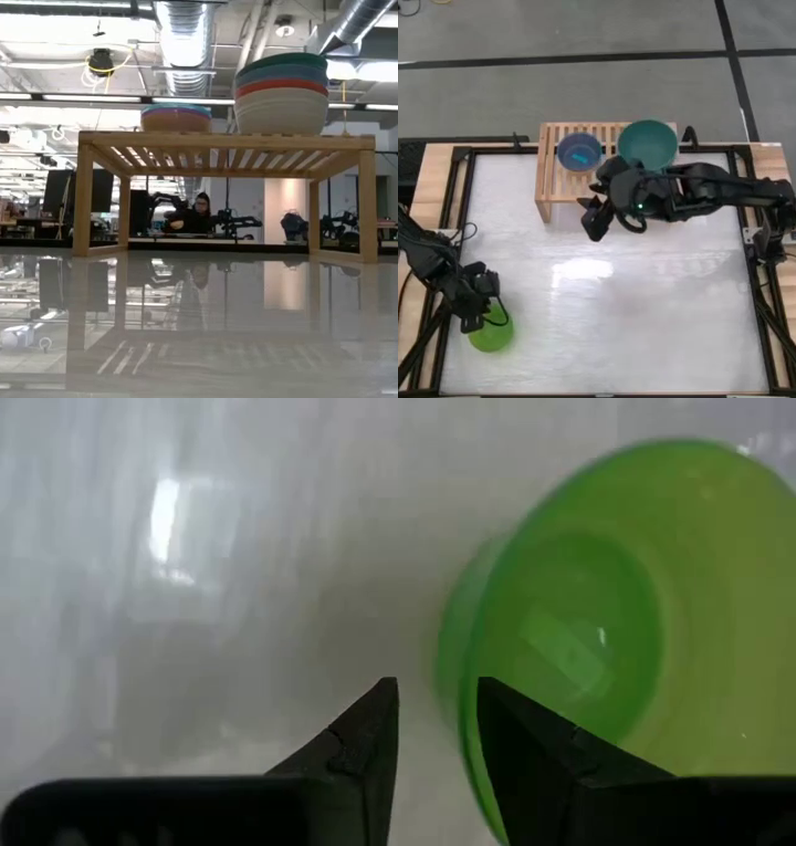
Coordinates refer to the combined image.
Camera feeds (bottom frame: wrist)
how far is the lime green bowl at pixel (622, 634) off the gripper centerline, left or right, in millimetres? For the lime green bowl at pixel (622, 634): 79 mm right.
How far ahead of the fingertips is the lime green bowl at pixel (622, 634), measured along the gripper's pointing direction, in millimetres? Still 55 mm.
